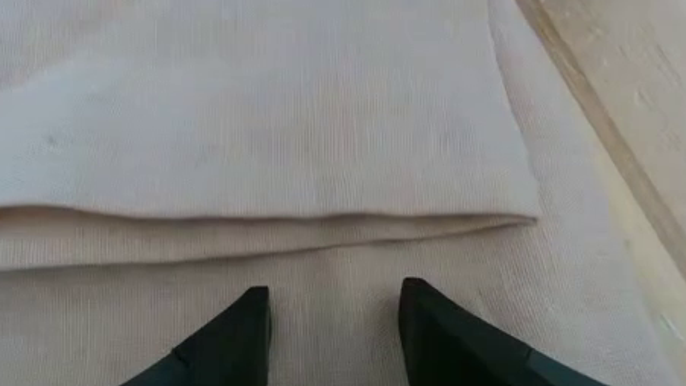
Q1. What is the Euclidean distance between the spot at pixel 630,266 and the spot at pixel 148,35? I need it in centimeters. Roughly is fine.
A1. 12 cm.

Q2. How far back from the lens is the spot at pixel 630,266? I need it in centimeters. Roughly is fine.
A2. 11 cm.

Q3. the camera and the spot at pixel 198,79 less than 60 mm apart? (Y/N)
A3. N.

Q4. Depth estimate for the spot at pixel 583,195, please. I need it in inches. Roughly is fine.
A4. 5 in.

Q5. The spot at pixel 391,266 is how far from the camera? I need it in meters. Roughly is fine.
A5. 0.11 m.

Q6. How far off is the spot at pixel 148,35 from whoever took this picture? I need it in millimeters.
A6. 122 mm.

